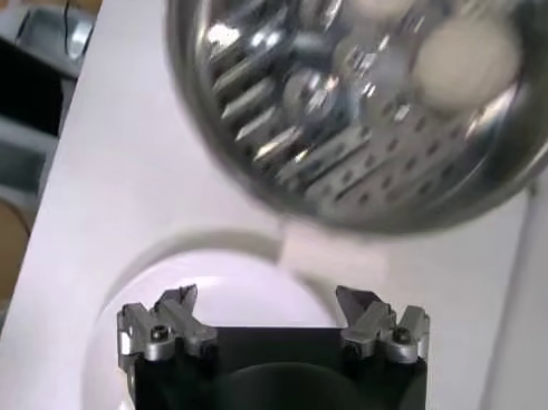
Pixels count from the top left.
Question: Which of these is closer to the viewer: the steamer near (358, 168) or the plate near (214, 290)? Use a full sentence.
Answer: Between the steamer near (358, 168) and the plate near (214, 290), the one closer to the camera is the steamer.

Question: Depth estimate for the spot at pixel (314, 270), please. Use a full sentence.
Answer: The range from the camera to the spot at pixel (314, 270) is 457 mm.

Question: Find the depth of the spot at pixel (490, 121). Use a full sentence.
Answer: The spot at pixel (490, 121) lies at roughly 317 mm from the camera.

